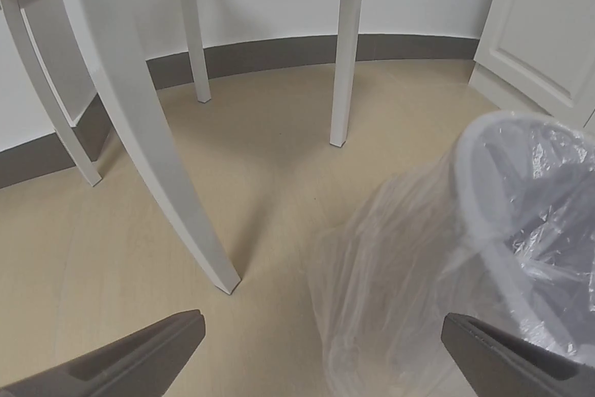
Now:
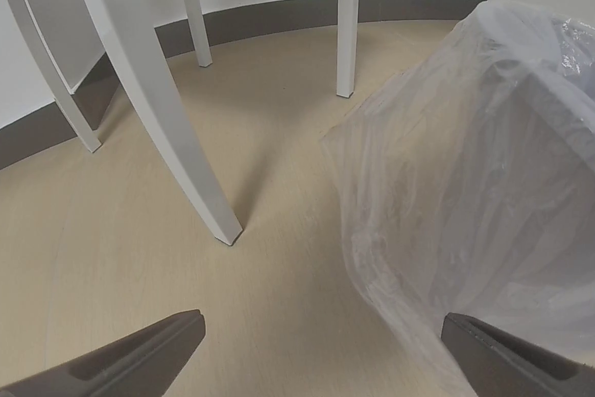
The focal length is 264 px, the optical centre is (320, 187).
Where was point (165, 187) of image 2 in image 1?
[166, 231]
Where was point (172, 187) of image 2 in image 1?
[173, 231]
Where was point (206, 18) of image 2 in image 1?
[206, 52]
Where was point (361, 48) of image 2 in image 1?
[356, 95]
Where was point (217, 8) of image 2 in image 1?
[218, 43]
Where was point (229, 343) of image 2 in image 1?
[228, 383]
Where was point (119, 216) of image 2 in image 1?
[122, 257]
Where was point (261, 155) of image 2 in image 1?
[258, 205]
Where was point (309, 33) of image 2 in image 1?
[307, 71]
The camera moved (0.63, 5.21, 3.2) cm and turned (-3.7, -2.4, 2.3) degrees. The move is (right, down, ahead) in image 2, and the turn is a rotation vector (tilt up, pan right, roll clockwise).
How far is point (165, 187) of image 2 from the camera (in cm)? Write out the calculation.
In image 1: (166, 231)
Lens distortion: too large to triangulate
Estimated depth ~ 34.9 cm
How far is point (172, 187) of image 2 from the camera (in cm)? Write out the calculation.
In image 1: (173, 231)
Lens distortion: too large to triangulate
Estimated depth ~ 35.0 cm
